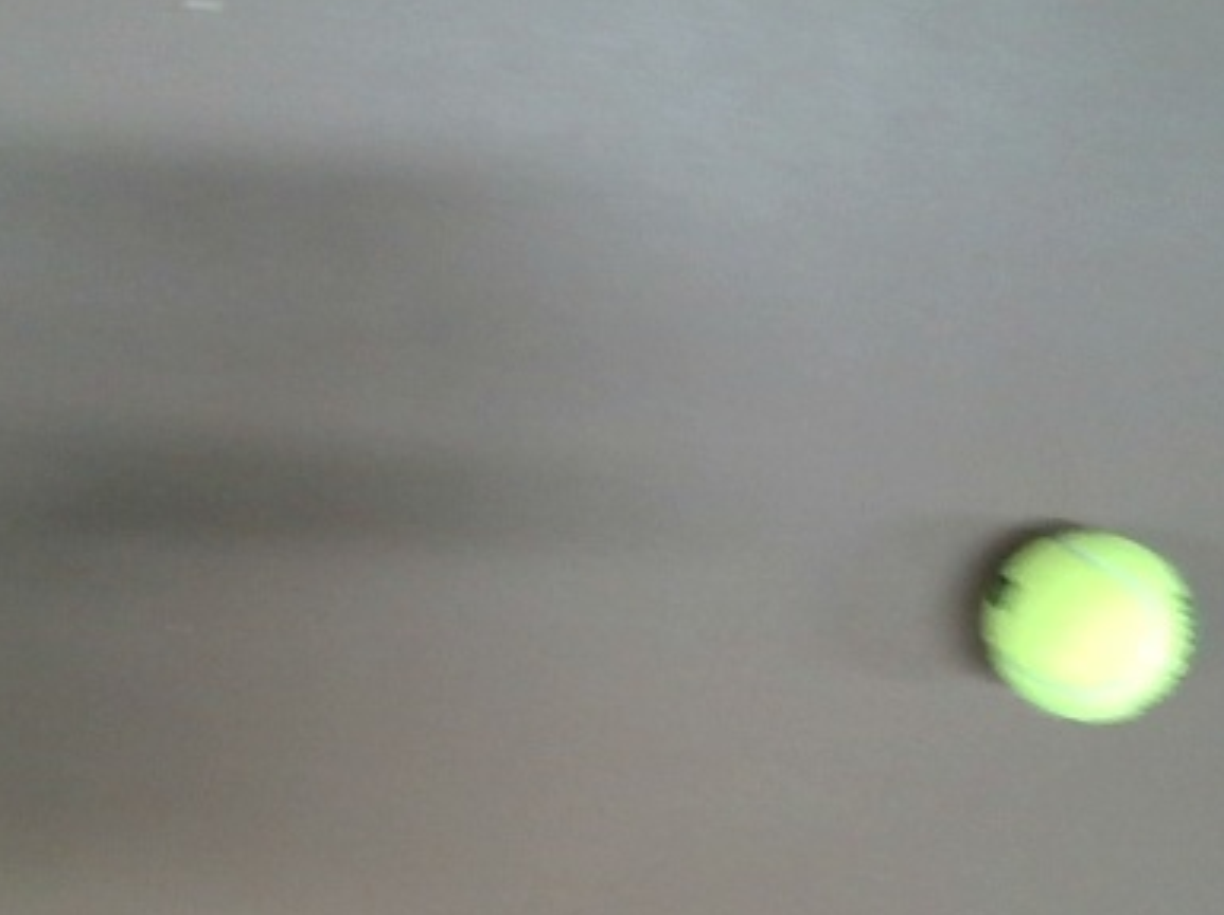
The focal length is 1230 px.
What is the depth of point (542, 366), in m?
0.438
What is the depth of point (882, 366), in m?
0.444
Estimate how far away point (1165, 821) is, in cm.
51.0
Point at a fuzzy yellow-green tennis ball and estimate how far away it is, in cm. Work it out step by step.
Position in the image: (1088, 614)
Endpoints: (994, 578), (1181, 672)
Apparent span = sqrt((1181 - 994)^2 + (672 - 578)^2) = 209 px
Physical span ≈ 7.0 cm
Depth = focal length * physical span / apparent span = 1230 * 7.0 / 209 = 41.2 cm
